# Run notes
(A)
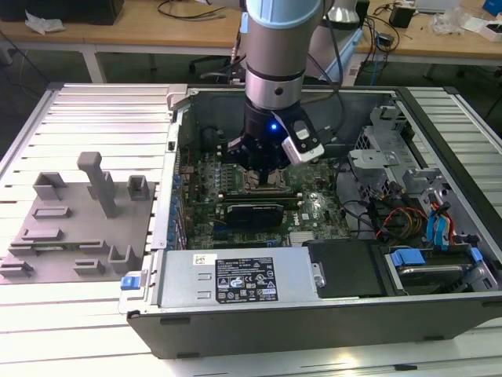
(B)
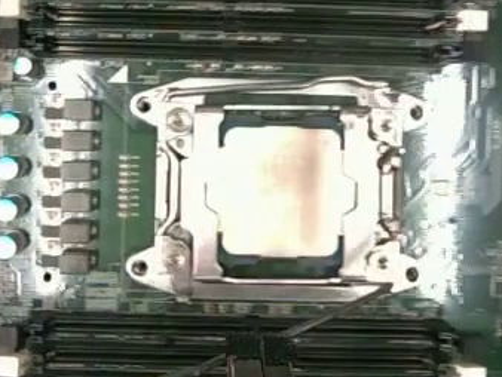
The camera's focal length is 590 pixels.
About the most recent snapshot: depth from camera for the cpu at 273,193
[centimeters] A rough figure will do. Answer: 20 centimeters or so.
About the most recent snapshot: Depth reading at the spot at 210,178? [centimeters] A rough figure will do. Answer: It's 20 centimeters away.
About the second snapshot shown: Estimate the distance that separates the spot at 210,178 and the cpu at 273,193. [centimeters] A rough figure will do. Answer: Estimated: 2 centimeters.
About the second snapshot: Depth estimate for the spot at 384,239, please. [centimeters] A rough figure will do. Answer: Around 21 centimeters.
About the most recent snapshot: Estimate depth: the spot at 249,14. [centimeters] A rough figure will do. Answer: 20 centimeters or so.
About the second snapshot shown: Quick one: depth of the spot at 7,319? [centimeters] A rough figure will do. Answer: Looks like 21 centimeters.
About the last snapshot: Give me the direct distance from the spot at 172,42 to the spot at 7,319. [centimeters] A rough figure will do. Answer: Approximately 11 centimeters.
